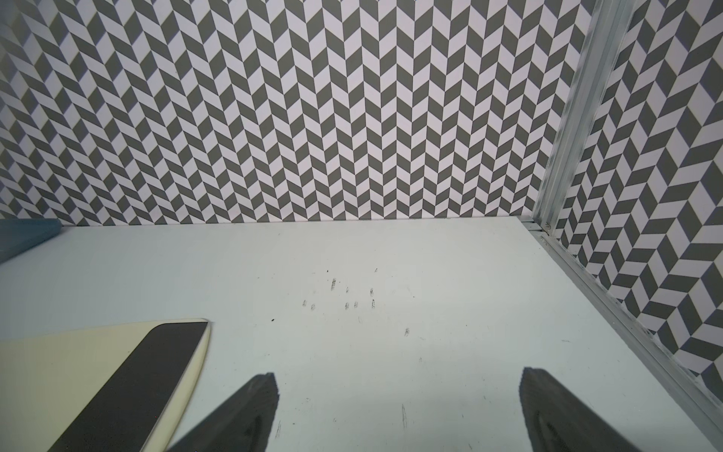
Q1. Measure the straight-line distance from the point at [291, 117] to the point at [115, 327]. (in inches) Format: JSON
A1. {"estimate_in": 13.4}

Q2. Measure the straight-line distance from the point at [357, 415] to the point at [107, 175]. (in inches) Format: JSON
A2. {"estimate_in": 22.4}

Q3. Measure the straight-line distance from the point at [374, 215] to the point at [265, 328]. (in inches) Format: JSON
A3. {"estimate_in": 11.0}

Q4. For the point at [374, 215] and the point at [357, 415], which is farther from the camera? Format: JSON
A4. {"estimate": "point at [374, 215]"}

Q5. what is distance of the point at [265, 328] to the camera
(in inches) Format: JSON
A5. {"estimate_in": 11.2}

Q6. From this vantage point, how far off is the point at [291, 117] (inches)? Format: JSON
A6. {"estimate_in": 16.1}

